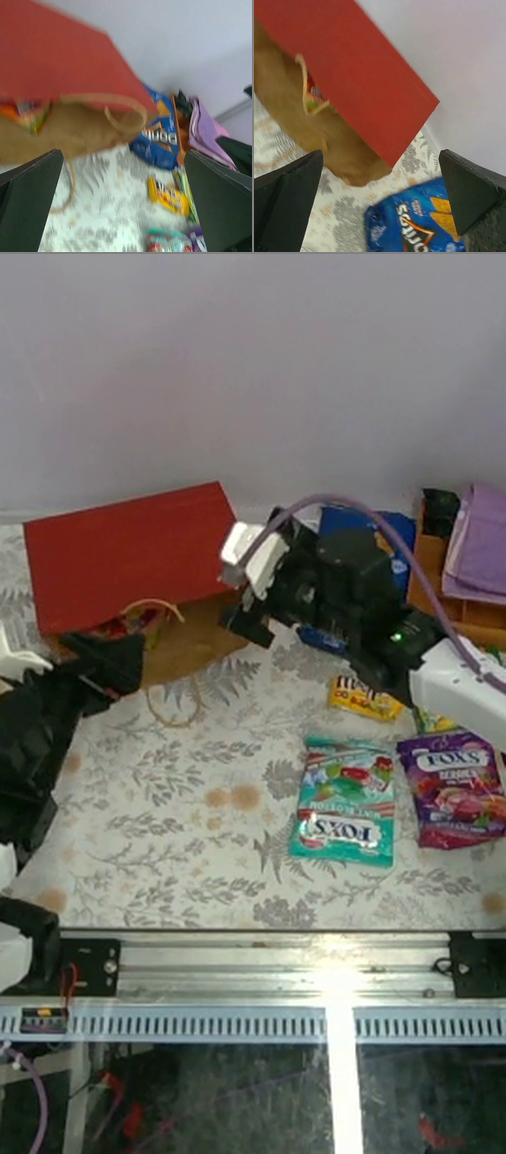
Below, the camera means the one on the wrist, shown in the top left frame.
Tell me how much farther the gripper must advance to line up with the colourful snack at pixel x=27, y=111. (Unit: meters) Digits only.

0.162

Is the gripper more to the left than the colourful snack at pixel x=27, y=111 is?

no

